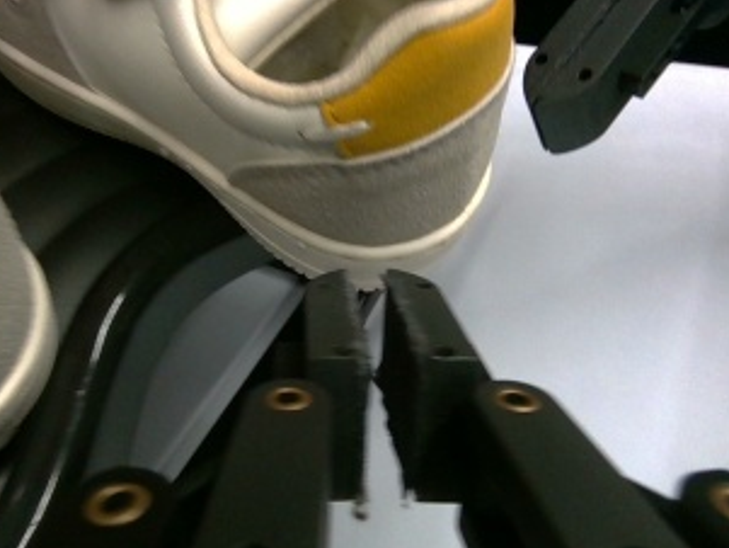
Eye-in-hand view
Q1. Distance from the spot at column 718, row 432 to the spot at column 725, row 280 in meters?
A1. 0.086

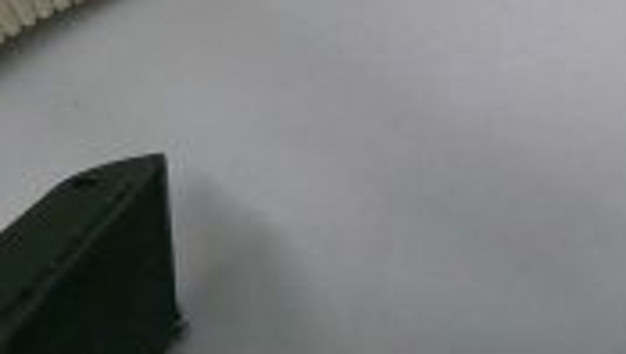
Q2. Distance from the spot at column 177, row 119 to the white table at column 581, row 33 in meters?
A2. 0.066

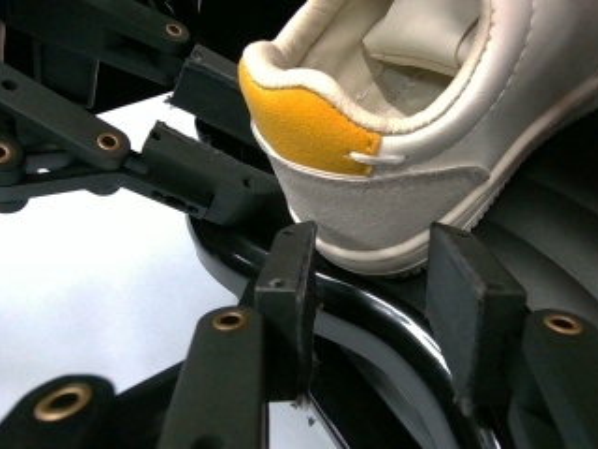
Q3. Distance from the spot at column 469, row 356 to the sneaker at column 423, row 120 in meters?
A3. 0.049

